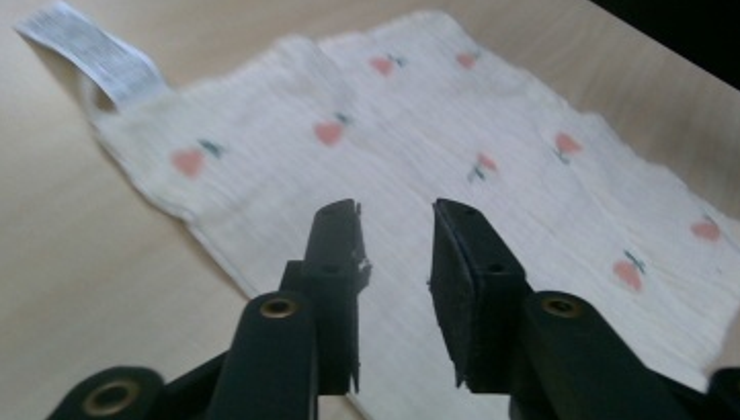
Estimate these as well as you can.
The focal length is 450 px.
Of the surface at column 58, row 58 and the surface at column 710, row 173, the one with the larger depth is the surface at column 710, row 173.
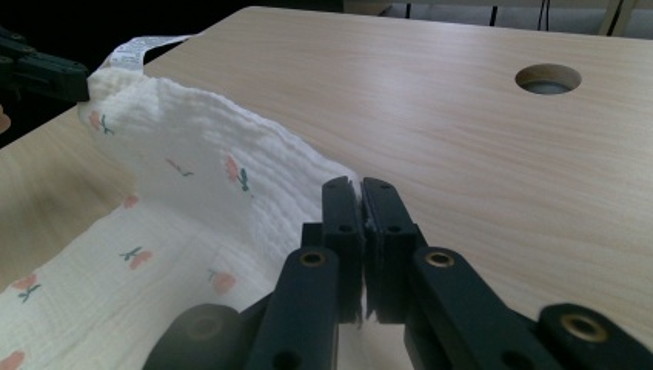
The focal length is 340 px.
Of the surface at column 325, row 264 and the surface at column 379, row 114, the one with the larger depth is the surface at column 379, row 114.
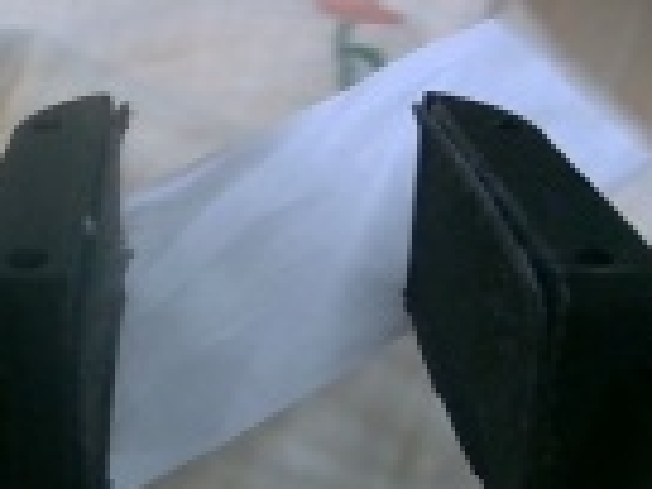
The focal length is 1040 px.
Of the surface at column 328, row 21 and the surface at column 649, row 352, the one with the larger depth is the surface at column 328, row 21.
